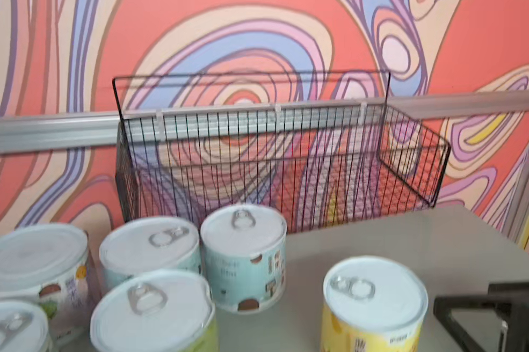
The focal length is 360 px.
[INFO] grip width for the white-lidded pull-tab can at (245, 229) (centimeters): 6.8
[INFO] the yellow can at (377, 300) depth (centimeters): 25.6
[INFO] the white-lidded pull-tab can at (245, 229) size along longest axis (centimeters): 9.5
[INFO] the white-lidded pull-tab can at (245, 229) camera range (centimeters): 32.5
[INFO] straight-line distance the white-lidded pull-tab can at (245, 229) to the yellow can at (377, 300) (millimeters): 135
